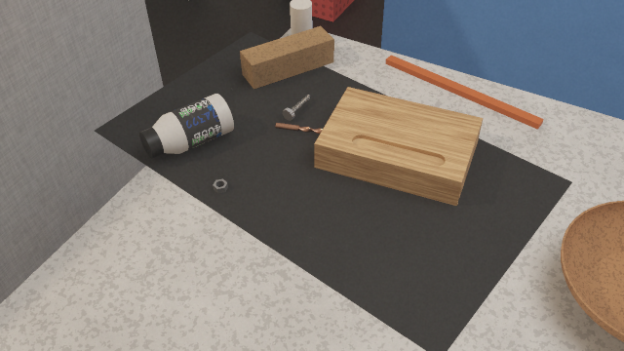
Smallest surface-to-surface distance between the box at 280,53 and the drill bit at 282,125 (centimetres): 7
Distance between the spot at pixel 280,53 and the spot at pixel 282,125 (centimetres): 10
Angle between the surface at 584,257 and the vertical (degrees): 55
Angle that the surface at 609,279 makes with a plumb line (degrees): 90
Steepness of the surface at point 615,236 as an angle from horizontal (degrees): 37
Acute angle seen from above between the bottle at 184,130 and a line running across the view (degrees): 35
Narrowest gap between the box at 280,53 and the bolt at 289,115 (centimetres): 5
